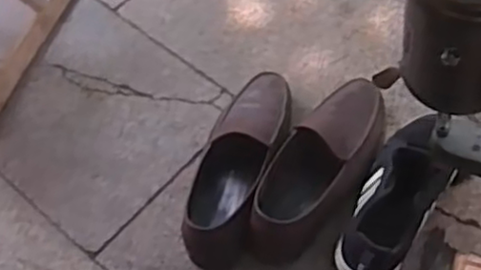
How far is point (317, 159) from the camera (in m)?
0.872
